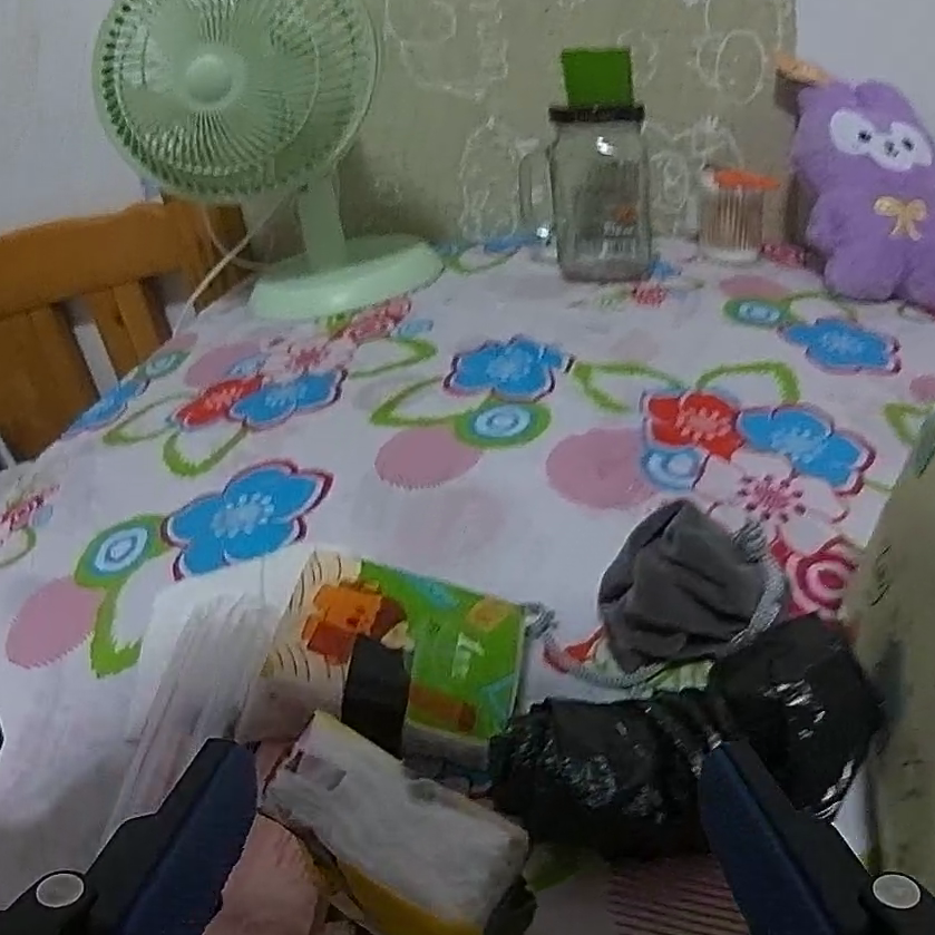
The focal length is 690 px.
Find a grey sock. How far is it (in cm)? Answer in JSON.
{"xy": [688, 592], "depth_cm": 19.2}
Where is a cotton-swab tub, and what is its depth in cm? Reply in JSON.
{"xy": [732, 224], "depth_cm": 48.9}
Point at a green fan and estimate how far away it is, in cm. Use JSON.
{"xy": [236, 96], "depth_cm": 35.4}
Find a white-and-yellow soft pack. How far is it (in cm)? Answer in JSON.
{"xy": [403, 843], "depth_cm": 11.1}
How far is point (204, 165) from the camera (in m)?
0.398
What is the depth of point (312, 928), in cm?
14.5
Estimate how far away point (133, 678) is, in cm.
24.6
